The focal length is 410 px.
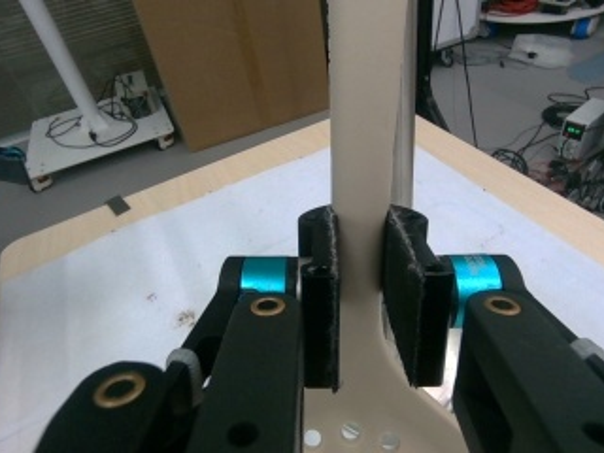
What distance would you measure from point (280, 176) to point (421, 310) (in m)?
0.460

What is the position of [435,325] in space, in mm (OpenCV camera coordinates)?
(25, 18, 75)

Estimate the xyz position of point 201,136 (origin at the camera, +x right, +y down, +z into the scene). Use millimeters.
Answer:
(-471, -420, 1938)

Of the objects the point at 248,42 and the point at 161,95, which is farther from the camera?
the point at 161,95

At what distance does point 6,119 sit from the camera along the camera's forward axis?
89.13 inches

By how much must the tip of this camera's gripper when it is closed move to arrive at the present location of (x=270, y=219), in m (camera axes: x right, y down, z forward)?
(-0.047, -0.014, 0.351)

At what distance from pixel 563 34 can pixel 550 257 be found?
2.574 meters

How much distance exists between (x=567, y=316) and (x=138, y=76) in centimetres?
236.1

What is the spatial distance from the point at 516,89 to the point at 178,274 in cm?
203.2

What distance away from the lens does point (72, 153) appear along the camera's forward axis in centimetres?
193.9

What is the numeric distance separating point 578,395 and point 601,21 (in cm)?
316.4

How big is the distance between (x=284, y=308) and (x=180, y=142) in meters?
2.090

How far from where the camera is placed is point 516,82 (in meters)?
1.984

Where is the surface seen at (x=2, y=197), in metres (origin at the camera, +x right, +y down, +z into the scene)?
(-1.351, -0.132, 1.892)

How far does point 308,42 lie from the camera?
6.074 ft

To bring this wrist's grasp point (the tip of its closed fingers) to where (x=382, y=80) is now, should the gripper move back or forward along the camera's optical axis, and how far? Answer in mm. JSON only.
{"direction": "back", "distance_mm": 27}

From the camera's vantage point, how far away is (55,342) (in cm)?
38.0

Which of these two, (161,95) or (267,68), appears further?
(161,95)

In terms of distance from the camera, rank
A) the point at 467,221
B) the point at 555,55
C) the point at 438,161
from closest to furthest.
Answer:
the point at 467,221, the point at 438,161, the point at 555,55

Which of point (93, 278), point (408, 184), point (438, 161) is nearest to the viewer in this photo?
point (408, 184)

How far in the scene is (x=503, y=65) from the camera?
2.145m

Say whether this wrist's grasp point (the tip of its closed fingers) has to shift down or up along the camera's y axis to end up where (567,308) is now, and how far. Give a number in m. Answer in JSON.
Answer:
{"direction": "down", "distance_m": 0.059}

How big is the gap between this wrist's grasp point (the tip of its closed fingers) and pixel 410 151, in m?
0.105

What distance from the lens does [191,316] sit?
0.376m

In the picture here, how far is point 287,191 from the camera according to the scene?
0.497 meters

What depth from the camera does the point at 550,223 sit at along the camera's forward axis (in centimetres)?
39.5
